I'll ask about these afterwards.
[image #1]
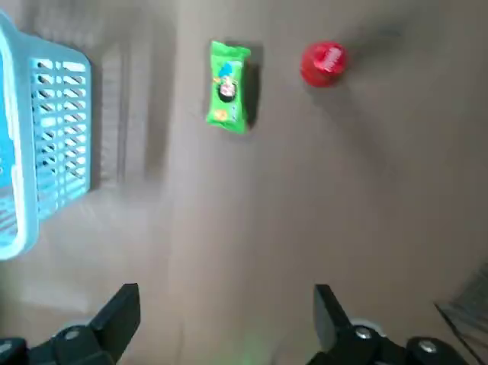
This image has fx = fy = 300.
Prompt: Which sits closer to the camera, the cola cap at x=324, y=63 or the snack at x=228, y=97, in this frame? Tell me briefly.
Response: The cola cap, by the look of it.

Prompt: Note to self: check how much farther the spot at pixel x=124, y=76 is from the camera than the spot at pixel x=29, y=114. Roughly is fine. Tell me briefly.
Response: The spot at pixel x=124, y=76 is farther by 5 inches.

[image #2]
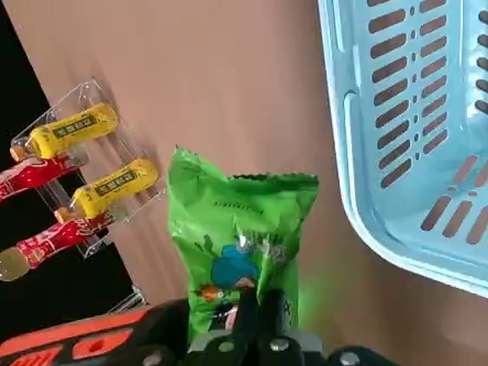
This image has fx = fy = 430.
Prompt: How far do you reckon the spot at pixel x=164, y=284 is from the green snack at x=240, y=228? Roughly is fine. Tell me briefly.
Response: approx 47 inches

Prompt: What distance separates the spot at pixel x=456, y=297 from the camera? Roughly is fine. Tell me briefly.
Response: 21 inches or so.

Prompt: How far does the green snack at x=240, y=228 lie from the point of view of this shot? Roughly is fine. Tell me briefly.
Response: Approximately 6 inches.

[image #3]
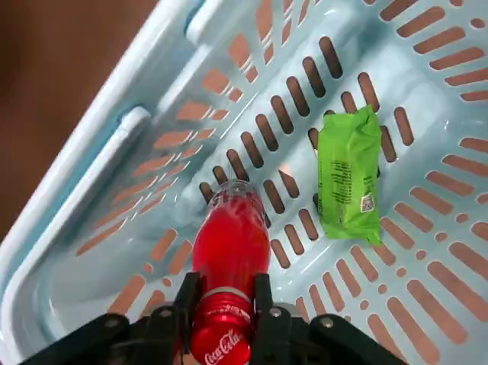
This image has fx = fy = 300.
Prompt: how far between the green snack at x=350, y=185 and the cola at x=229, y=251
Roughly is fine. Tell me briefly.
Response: My estimate is 5 inches.

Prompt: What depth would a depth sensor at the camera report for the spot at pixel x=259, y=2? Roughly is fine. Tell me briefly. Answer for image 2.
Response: Looks like 22 inches.

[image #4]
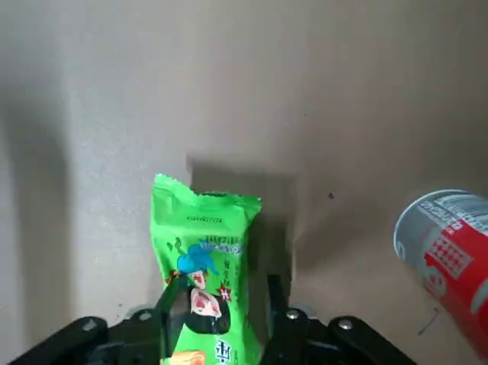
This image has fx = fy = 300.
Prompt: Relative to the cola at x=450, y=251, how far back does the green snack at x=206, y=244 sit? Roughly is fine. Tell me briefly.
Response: 1 inch behind.

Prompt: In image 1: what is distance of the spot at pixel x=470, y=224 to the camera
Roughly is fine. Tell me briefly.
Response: Somewhere near 18 inches.

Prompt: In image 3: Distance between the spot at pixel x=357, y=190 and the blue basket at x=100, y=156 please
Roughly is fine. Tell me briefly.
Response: About 8 inches.

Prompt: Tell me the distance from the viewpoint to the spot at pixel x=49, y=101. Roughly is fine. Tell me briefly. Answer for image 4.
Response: About 7 inches.

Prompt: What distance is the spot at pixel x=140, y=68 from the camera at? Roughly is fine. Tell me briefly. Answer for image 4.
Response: Around 6 inches.

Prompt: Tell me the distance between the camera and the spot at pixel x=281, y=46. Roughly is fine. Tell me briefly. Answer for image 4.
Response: The camera is 6 inches from the spot at pixel x=281, y=46.

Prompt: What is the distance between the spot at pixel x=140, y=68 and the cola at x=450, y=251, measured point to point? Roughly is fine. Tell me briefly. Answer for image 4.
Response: Roughly 7 inches.

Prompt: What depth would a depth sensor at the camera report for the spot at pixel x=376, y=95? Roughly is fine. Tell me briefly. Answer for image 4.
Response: Its depth is about 6 inches.

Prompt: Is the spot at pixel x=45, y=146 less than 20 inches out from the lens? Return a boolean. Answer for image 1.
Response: true

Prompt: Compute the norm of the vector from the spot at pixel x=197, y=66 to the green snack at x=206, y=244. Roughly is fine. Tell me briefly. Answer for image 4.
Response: It's about 4 inches.

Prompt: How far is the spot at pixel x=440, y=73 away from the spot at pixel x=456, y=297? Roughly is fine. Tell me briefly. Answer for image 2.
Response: It's about 13 inches.

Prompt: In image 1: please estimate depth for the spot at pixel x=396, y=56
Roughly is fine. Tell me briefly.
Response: It's about 16 inches away.

